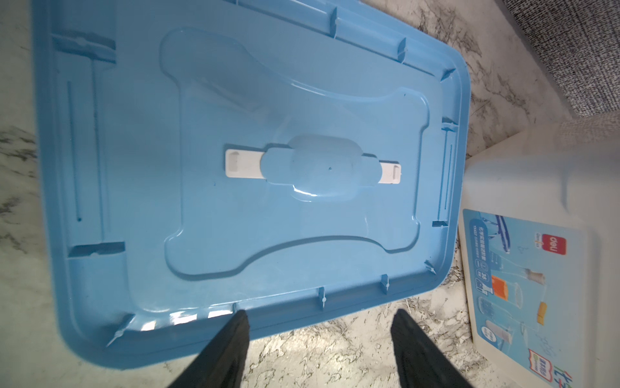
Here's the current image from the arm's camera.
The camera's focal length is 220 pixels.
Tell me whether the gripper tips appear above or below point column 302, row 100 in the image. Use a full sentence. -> In the image, the gripper tips are below point column 302, row 100.
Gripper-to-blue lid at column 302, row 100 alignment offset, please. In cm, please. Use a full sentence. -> To aim the arm at the blue lid at column 302, row 100, jog it 1.1 centimeters left and 7.6 centimeters up.
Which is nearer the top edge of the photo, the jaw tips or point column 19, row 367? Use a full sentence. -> The jaw tips are nearer the top of the photo than point column 19, row 367.
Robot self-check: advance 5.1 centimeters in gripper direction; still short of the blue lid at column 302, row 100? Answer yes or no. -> Yes.
